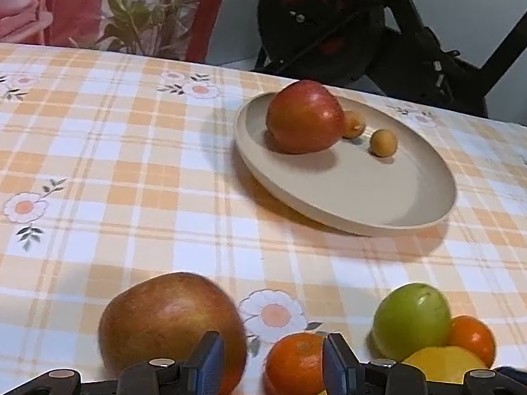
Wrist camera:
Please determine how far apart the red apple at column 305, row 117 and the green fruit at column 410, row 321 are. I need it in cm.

18.7 centimeters

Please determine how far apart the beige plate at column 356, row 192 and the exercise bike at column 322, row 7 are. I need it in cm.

116.7 centimeters

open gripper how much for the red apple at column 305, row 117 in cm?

6.1 centimeters

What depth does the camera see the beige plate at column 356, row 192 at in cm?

36.9 centimeters

